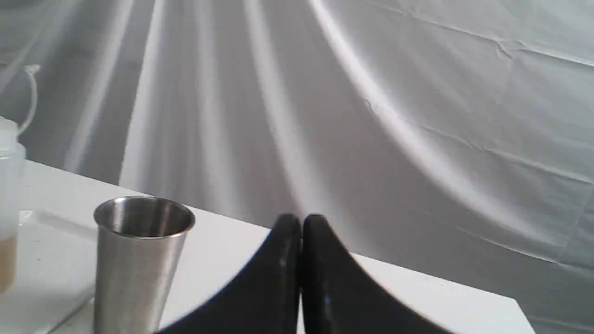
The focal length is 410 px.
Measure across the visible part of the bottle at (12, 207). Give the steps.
Actual span ≈ 16.3 cm
Edges: (12, 121), (12, 283)
Span in the image = 283 - 121 = 162 px
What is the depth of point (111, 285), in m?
0.351
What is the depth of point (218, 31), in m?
0.764
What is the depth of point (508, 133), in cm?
80.7
